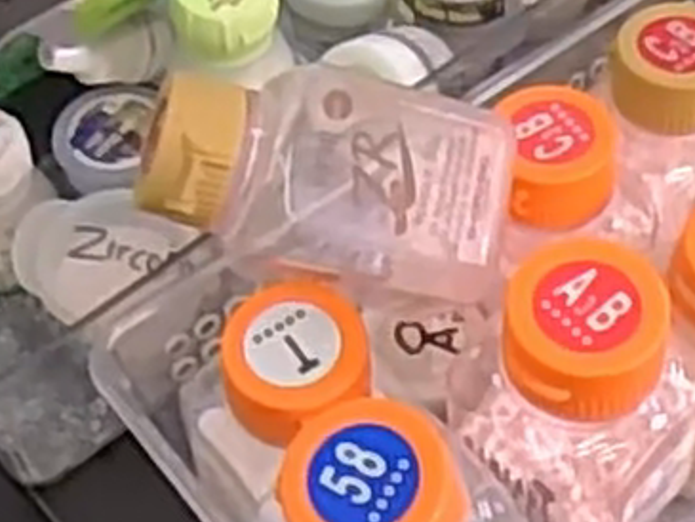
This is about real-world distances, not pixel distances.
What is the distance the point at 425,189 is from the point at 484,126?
1.8 cm

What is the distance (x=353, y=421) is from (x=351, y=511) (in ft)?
0.052

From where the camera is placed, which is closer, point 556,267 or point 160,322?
point 556,267

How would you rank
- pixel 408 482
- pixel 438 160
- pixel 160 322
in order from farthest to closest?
pixel 160 322
pixel 438 160
pixel 408 482

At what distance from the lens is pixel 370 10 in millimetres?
384

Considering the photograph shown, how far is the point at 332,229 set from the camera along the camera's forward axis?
27.2 centimetres

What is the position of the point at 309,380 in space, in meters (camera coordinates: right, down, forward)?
(-0.007, 0.023, 0.274)

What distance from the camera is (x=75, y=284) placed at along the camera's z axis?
0.336 metres

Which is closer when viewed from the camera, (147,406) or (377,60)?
(147,406)

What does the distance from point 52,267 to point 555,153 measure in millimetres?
122

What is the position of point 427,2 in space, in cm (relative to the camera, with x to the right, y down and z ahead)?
(2.1, -6.8, 36.4)

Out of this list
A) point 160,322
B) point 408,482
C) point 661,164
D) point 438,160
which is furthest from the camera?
point 661,164

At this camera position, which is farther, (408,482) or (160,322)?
(160,322)

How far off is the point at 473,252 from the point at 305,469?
0.062 metres

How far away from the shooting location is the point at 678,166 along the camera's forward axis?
0.344m

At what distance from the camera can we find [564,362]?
0.808 ft

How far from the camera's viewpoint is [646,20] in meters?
0.323

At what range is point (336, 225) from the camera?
273mm

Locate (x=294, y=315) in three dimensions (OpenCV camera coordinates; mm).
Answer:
(-11, 11, 282)

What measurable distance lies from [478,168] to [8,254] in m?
0.136

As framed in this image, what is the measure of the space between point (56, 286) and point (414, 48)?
0.347ft

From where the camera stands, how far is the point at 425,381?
32.3 cm

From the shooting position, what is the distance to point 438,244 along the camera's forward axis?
0.903ft
